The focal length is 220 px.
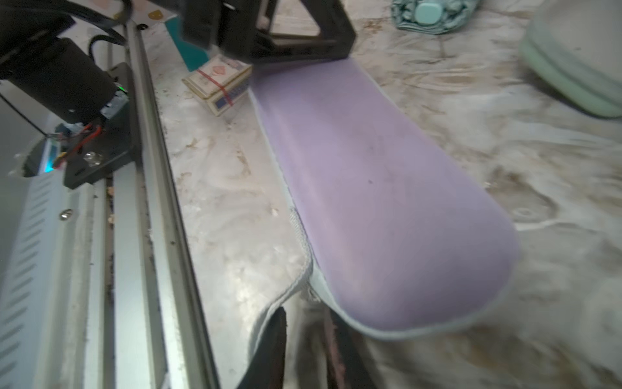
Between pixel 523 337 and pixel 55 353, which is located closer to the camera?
pixel 523 337

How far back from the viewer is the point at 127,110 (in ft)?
0.780

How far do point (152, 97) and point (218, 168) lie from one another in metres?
0.172

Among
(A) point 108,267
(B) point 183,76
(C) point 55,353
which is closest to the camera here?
(C) point 55,353

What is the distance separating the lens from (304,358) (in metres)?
0.106

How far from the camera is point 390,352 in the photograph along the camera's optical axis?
0.327 ft

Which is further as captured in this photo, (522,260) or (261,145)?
(261,145)

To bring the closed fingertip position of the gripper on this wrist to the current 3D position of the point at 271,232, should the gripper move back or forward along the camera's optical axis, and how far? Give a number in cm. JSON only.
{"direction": "forward", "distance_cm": 4.8}

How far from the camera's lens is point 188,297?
5.46 inches

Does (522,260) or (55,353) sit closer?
(522,260)

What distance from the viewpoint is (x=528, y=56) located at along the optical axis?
0.462ft

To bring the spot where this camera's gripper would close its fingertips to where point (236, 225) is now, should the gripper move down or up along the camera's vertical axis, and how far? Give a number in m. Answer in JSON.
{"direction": "up", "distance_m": 0.029}

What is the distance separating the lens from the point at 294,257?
13.1cm

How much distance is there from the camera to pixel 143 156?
0.211m

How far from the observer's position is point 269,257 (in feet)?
0.443

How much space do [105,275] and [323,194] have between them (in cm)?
16.7

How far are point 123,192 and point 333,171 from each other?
0.623 feet

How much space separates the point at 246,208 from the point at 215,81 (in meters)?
0.135

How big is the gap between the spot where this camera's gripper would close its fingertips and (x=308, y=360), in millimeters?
26

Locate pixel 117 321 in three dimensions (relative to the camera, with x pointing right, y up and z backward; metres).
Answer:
(-0.118, -0.075, -0.136)

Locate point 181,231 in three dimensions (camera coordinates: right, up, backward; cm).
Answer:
(-9.4, -2.7, -16.5)

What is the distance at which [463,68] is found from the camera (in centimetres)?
17.8

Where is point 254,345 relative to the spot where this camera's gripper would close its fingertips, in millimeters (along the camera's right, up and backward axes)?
(-28, -23, -18)

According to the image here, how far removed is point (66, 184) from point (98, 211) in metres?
0.049

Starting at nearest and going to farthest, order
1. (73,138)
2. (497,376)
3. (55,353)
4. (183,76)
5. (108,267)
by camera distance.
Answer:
(497,376) → (55,353) → (108,267) → (73,138) → (183,76)

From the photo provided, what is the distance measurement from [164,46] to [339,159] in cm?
36.9

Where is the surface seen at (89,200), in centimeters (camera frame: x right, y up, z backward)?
(-19.2, -0.6, -19.3)
